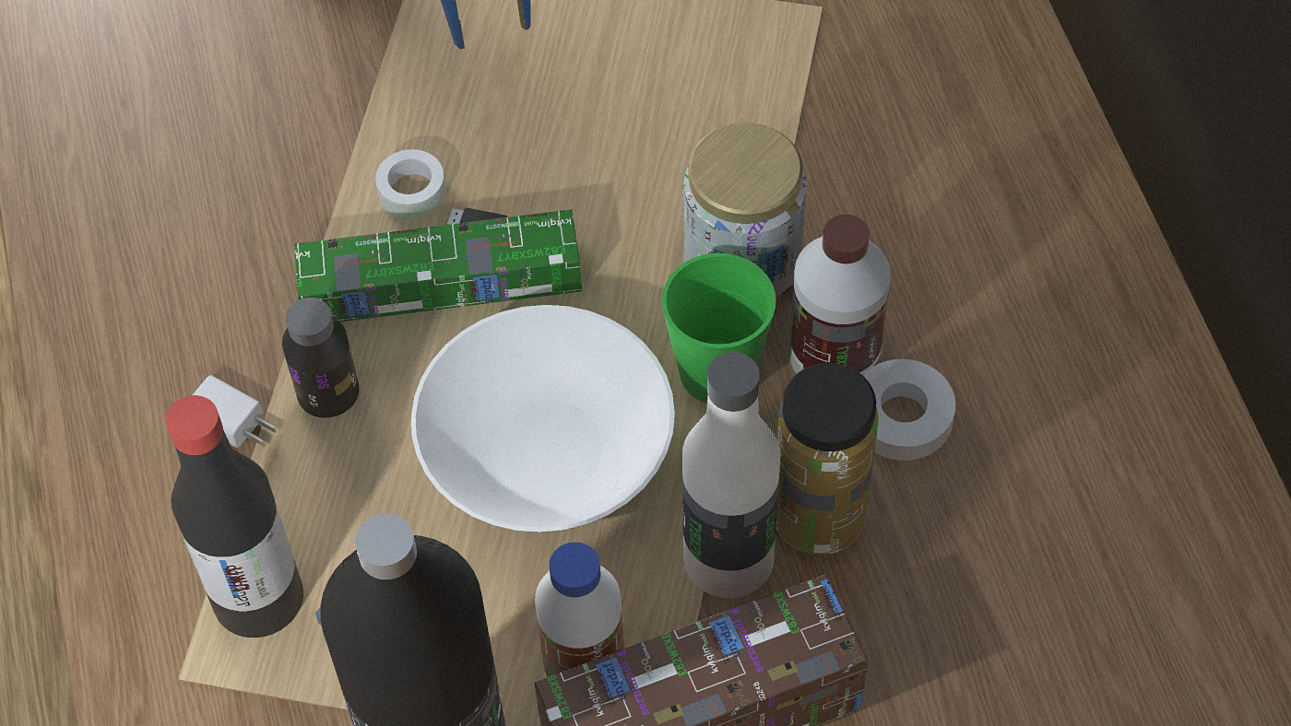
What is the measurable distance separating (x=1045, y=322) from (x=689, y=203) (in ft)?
0.89

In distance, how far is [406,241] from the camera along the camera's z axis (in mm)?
1601

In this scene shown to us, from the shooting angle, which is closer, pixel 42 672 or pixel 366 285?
pixel 366 285

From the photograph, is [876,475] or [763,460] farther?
[876,475]

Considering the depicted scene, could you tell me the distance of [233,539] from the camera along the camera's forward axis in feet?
4.50

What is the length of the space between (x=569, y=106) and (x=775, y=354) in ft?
0.87

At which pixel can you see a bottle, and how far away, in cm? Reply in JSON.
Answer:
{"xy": [409, 632], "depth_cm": 119.8}

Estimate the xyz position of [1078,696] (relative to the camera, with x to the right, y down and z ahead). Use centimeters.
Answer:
(27.6, 21.3, 145.2)

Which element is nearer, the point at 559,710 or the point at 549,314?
the point at 559,710

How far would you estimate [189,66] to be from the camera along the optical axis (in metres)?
1.74

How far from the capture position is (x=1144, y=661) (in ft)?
4.80

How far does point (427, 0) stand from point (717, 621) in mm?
613

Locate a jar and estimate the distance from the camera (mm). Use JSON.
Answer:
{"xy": [825, 457], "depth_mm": 1396}

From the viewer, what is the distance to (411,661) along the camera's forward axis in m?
1.21

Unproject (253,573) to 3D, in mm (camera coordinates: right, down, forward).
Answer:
(-243, 130, 1412)

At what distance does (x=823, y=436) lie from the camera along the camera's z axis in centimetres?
138.2

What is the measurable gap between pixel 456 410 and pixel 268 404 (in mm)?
136

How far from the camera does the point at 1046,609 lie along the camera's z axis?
4.873ft

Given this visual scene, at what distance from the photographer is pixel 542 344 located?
1569 millimetres
